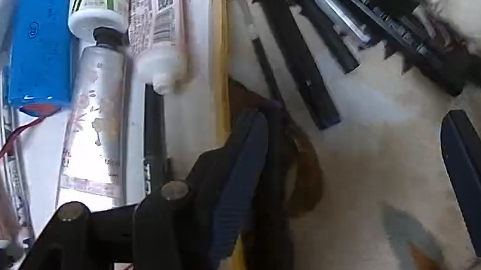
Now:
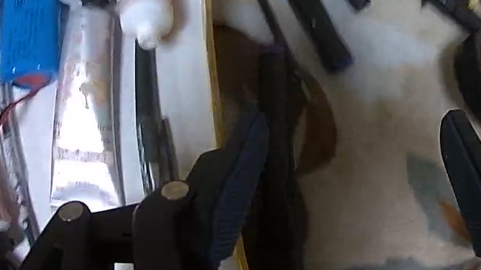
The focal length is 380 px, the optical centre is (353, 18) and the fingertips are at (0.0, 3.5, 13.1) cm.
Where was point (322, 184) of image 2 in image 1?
[308, 227]
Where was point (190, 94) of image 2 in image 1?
[195, 140]
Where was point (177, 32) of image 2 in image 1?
[188, 81]
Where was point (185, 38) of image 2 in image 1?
[194, 87]
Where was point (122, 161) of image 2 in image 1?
[127, 195]
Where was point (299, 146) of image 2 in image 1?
[290, 190]
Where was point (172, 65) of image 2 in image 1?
[180, 110]
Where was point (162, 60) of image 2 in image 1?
[171, 104]
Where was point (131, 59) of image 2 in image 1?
[141, 100]
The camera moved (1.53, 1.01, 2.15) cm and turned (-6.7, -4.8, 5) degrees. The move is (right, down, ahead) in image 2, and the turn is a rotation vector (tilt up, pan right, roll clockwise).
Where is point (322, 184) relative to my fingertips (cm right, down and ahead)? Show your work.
In image 1: (308, 227)
Lens distortion: significant, but it mostly cancels in the depth
Corrected for the turn = (308, 227) rotated by (6.7, 4.8, -5) degrees = (357, 173)
Parallax in x = 357 - 322 = 35 px
Pixels from centre = 357 - 353 = 4 px
Depth = (focal length * move right - pixels from centre * move ahead) / parallax = (380 * 1.53 - 4 * 2.15) / 35 = (581.4 - 8.6) / 35 = 572.8 / 35 = 16.4 cm
Right of the camera: about -1.4 cm
Down from the camera: about 7.7 cm
From the fingertips = (right, down, depth) - fingertips = (-1.4, 7.7, 16.4) - (0.0, 3.5, 13.1) = (-1.4, 4.2, 3.3) cm
Between the fingers? no
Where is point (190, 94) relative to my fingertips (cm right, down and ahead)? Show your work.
In image 1: (195, 140)
Lens distortion: significant, but it mostly cancels in the depth
Corrected for the turn = (195, 140) rotated by (6.7, 4.8, -5) degrees = (244, 101)
Parallax in x = 244 - 190 = 54 px
Pixels from centre = 244 - 353 = -109 px
Depth = (focal length * move right - pixels from centre * move ahead) / parallax = (380 * 1.53 - (-109) * 2.15) / 54 = (581.4 - (-234.35)) / 54 = 815.75 / 54 = 15.1 cm
Right of the camera: about -7.0 cm
Down from the camera: about 3.3 cm
From the fingertips = (right, down, depth) - fingertips = (-7.0, 3.3, 15.1) - (0.0, 3.5, 13.1) = (-7.0, -0.2, 2.0) cm
Between the fingers? no
